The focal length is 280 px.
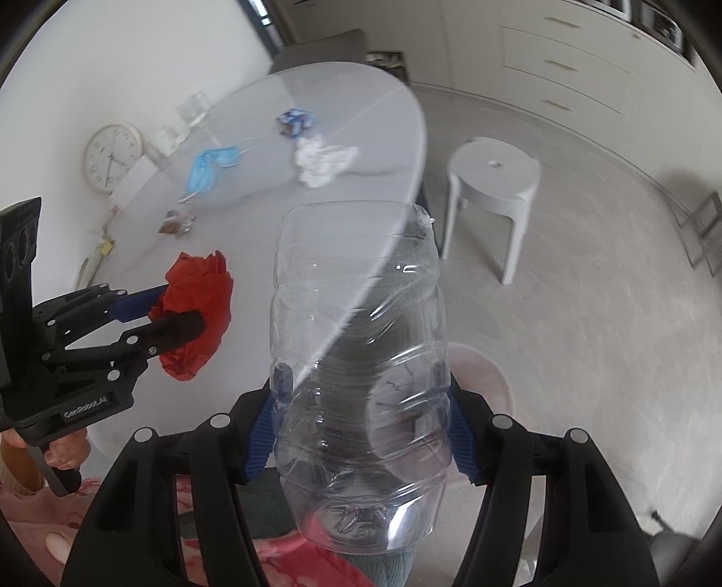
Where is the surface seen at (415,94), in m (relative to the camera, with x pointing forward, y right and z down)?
(1.685, 0.426, -1.555)

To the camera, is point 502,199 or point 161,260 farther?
point 502,199

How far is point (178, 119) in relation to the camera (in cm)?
70.5

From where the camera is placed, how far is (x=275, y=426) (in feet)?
0.300

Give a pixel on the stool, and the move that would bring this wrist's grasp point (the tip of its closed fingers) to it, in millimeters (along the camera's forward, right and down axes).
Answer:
(492, 190), offset (535, 364, -332)

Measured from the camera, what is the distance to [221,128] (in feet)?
2.040

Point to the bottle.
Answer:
(361, 375)

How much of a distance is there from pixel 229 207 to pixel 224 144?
280 millimetres

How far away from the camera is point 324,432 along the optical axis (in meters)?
0.092

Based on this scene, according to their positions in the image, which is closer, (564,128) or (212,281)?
(212,281)

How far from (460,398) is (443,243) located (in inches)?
38.66

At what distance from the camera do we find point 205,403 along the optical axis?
0.944 ft

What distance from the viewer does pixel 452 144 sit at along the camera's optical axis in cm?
135.6

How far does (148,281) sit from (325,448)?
0.529m

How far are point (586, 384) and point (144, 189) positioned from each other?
66.20 inches

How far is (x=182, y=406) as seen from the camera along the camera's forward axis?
296 millimetres

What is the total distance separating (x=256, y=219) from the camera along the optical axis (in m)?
0.383

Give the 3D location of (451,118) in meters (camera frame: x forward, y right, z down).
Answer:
(1.459, 0.595, -1.153)

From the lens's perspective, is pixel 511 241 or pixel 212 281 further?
pixel 511 241
